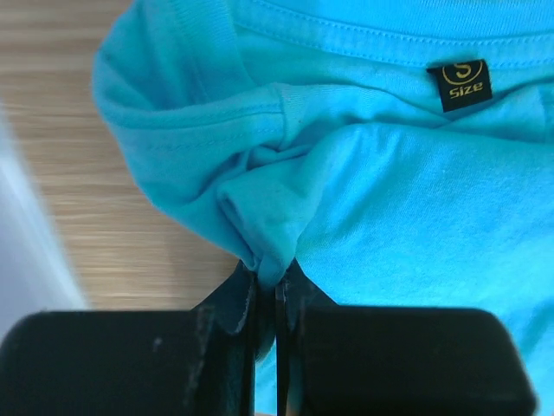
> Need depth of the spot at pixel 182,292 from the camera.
Roughly 19.7cm from the viewpoint.
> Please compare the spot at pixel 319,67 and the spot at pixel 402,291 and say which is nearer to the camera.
The spot at pixel 319,67 is closest.
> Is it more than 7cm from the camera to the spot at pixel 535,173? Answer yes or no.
Yes
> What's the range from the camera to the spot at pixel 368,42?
Around 12.2cm.
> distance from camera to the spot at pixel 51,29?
Its depth is about 12.5cm.
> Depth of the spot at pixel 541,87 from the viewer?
Roughly 12.7cm from the viewpoint.
